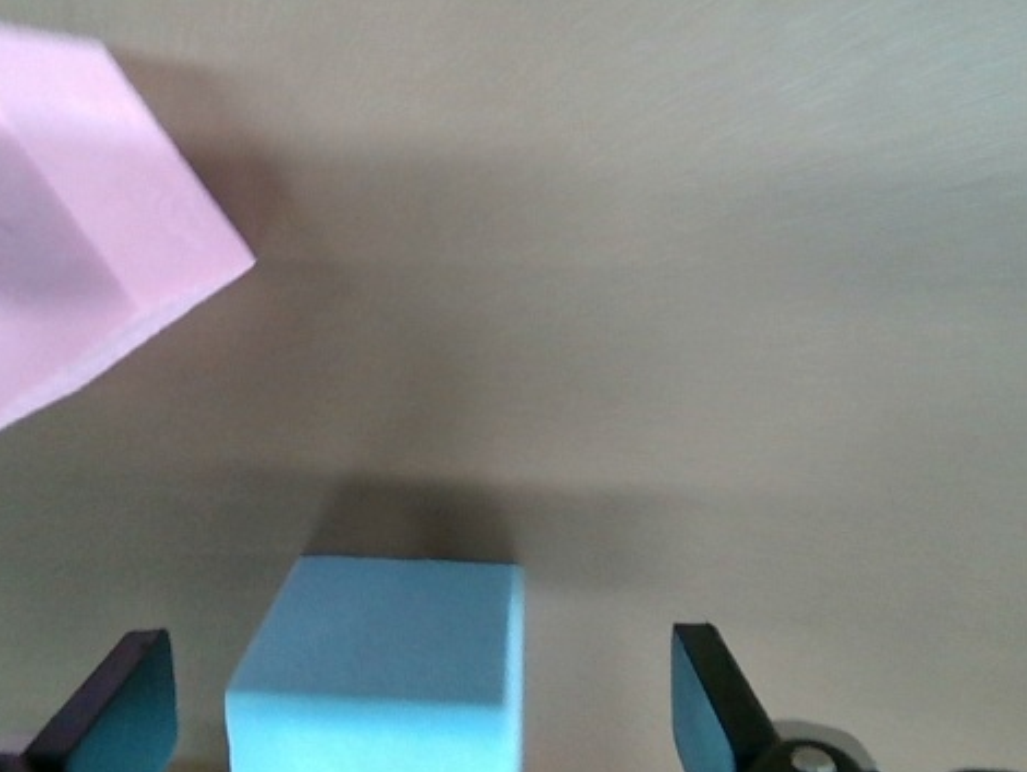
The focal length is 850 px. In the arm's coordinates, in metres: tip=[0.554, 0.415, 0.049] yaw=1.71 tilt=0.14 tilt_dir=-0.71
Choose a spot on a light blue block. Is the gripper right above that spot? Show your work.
Light blue block: pixel (383, 692)
Spot straight below the gripper: (458, 518)
Gap right in the picture ≈ -0.007 m
Gap up in the picture ≈ -0.009 m
Picture right, in the arm's axes = (cos(yaw), sin(yaw)) = (cos(1.71), sin(1.71)) = (-0.139, 0.990)
Picture up, in the arm's axes = (-sin(yaw), cos(yaw)) = (-0.990, -0.139)
Move = gap right * picture right + gap up * picture up = -0.007 * (-0.139, 0.990) + (-0.009) * (-0.990, -0.139) = (0.010, -0.006) m
Goal = tip + move = (0.554, 0.415) + (0.010, -0.006) = (0.564, 0.409) m
Length of the move = sqrt(0.010^2 + (-0.006)^2) = 0.012 m
Lined up (within 0.02 m)? 0.012 < 0.02, so yes
